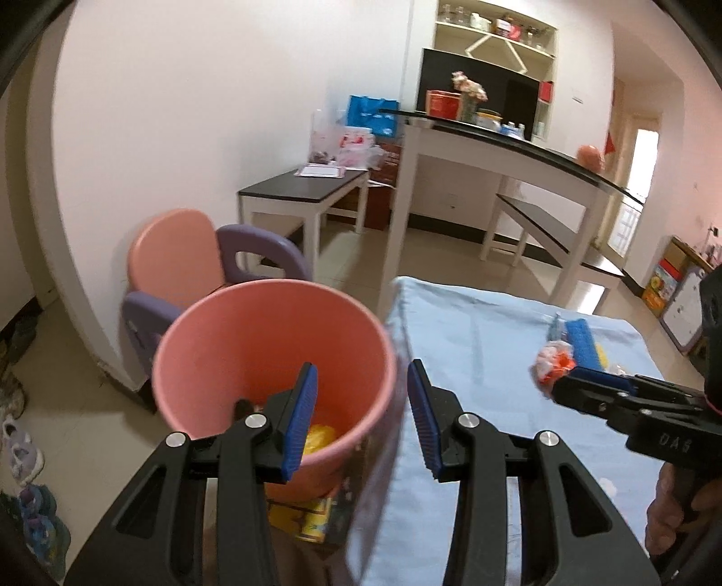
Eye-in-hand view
- How far is the pink bucket at (270, 347) located from the blue-clothed table at (474, 342)?
A: 97.0 centimetres
B: 40.0 centimetres
C: 62.3 centimetres
D: 25.7 centimetres
- D
- What distance is point (513, 158) from the camera at?
A: 59.4 centimetres
B: 33.3 centimetres
- A
- I'm trying to tell which is farther from the camera, the colourful box at (307, 518) or point (223, 272).
A: point (223, 272)
B: the colourful box at (307, 518)
- A
- How far away from the viewer does the blue-clothed table at (474, 342) sit?
A: 31.6 centimetres
B: 130.5 centimetres
C: 50.7 centimetres
D: 81.4 centimetres
- A
- How much farther off is point (462, 97) than point (434, 464)?
A: 103.3 centimetres
B: 68.8 centimetres
- A
- Which of the pink bucket at (270, 347) or point (436, 499) is the shorter distance from the camera?
A: the pink bucket at (270, 347)
B: point (436, 499)
- B
- Which sits further from the lens, point (354, 121) or point (164, 482)?
A: point (164, 482)
B: point (354, 121)
- B
